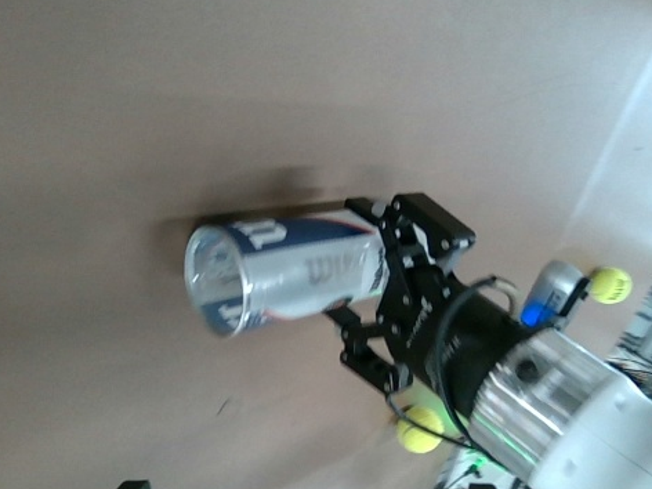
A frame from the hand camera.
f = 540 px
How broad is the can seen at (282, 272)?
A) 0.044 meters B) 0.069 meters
B
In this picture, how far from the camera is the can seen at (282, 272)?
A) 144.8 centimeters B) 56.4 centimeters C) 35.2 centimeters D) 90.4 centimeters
C
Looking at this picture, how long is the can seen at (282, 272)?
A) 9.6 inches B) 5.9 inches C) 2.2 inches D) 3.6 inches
B
